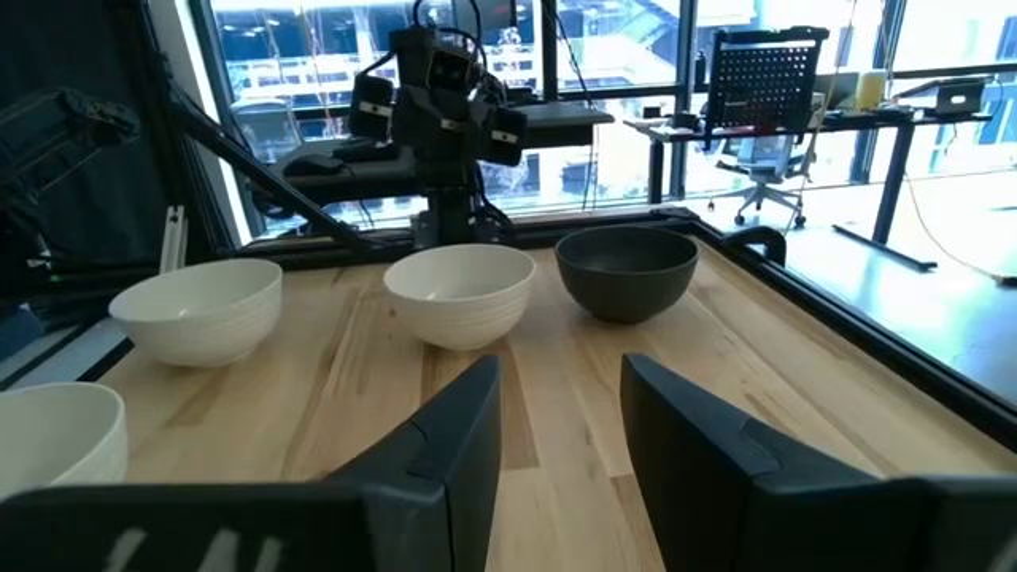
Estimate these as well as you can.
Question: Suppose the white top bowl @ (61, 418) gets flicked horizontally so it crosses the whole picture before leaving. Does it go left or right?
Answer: Right

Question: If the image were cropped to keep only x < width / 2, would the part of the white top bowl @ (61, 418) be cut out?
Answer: No

